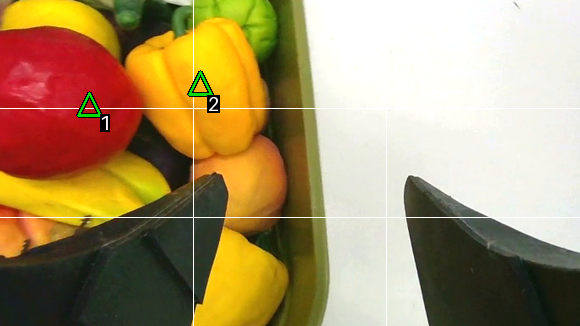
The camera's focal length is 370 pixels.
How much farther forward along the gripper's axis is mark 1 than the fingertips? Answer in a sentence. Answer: Depth-wise, along the approach, mark 1 lies in front of the fingers by 33 millimetres.
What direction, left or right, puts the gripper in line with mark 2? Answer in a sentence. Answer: For alignment with mark 2, the direction of travel is left.
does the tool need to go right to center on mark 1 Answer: No
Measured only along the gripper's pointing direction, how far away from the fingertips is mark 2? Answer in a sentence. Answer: Looking down the gripper's axis, the fingertips are behind mark 2 by 68 millimetres.
